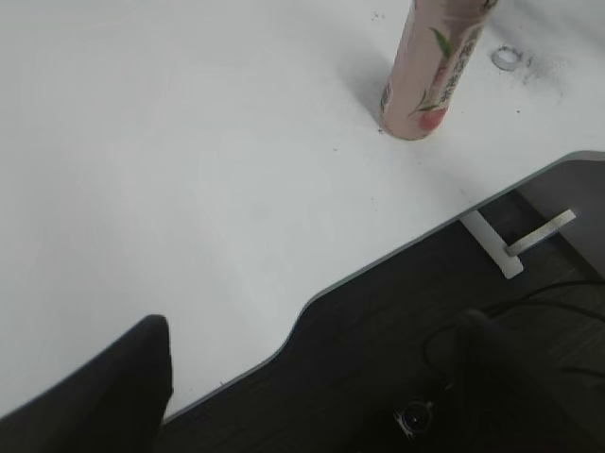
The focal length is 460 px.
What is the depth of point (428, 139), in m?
0.392
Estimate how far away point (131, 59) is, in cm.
41.3
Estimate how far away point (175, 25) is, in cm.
44.0
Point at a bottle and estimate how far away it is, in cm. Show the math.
Position in the image: (441, 30)
Edges: (399, 46), (460, 74)
Apparent span = sqrt((460 - 399)**2 + (74 - 46)**2) = 67 px
Physical span ~ 4.9 cm
Depth = focal length * physical span / apparent span = 460 * 4.9 / 67 = 33.6 cm
